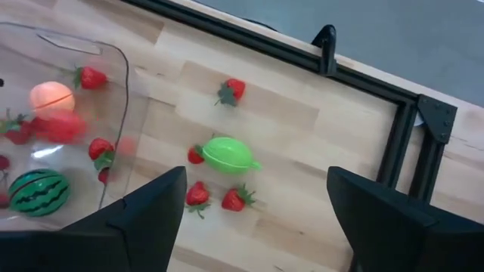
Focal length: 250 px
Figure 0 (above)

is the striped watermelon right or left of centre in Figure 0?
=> left
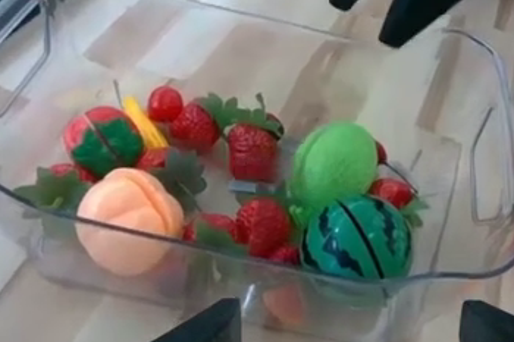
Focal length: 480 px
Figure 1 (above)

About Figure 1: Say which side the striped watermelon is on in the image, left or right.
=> right
